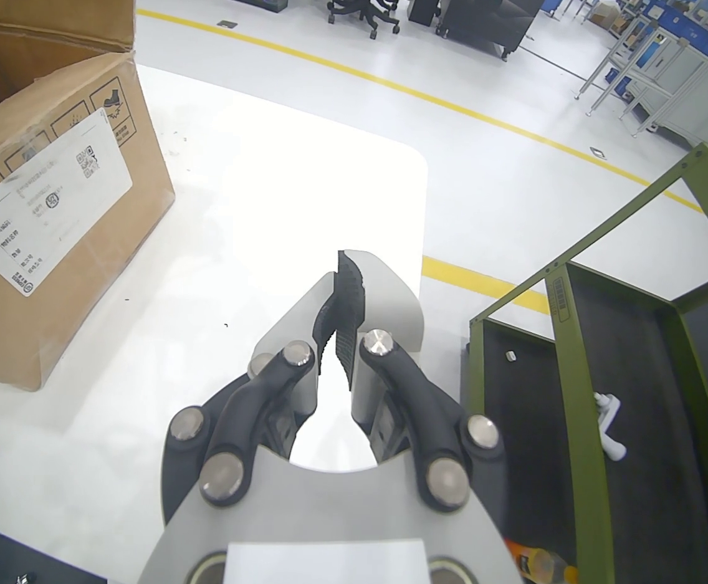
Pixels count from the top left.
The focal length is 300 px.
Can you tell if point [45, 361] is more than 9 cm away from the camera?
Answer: Yes.
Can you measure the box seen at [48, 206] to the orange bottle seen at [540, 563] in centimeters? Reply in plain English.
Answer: Just about 92 cm.
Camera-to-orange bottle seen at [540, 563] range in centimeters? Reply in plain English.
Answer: 58 cm from the camera.
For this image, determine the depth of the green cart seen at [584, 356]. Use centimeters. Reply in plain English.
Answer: 56 cm, roughly.
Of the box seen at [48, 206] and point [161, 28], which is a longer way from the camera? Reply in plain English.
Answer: Point [161, 28].
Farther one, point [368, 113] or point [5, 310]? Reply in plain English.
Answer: Point [368, 113] is deeper.
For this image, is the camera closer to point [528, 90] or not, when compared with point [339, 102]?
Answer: No.
